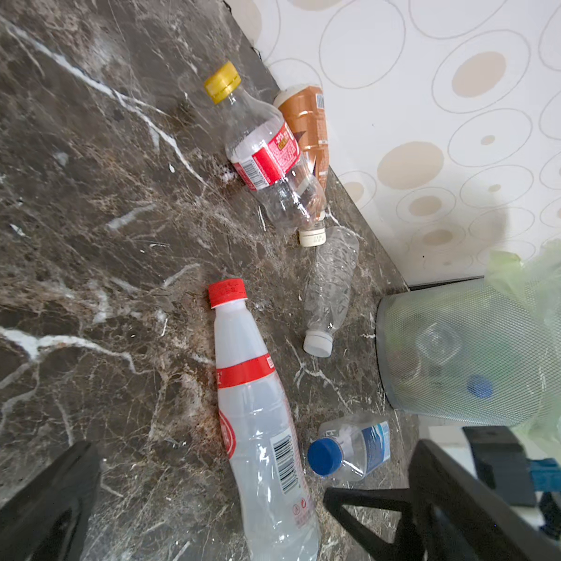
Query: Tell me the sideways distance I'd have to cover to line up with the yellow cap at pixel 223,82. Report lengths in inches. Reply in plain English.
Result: Compared with the fingertips, the yellow cap at pixel 223,82 sits off to the side by 0.8in to the left.
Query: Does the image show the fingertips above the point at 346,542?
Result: Yes.
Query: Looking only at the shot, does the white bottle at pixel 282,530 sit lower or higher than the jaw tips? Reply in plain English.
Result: The white bottle at pixel 282,530 is lower in the shot.
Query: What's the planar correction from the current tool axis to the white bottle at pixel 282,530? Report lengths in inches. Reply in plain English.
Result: To center the white bottle at pixel 282,530 on the tool axis, the gripper moves 0.9in to the right and 6.1in down.
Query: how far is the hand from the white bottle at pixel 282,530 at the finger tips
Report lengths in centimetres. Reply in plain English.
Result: Distance from the claw tips to the white bottle at pixel 282,530 is estimated at 16.8cm.
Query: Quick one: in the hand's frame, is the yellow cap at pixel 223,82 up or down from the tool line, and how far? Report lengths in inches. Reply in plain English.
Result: The TCP, moving up or down in the gripper's frame to center on the yellow cap at pixel 223,82, needs to go 4.2in up.
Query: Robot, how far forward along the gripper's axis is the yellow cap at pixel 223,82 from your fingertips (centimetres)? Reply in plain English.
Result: Ignoring sideways offset, the yellow cap at pixel 223,82 is ahead of the fingertips along the approach axis by 23.7cm.
